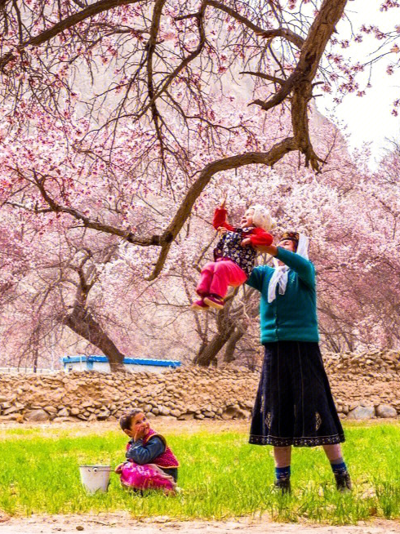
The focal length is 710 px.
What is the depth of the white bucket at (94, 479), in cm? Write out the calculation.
Edge pixels: (79, 470), (111, 470)
Actual size ≈ 22.3 cm
Apparent size = 111 - 79 = 32 px
Depth = focal length × actual size / apparent size = 710 × 22.3 / 32 = 494.8 cm
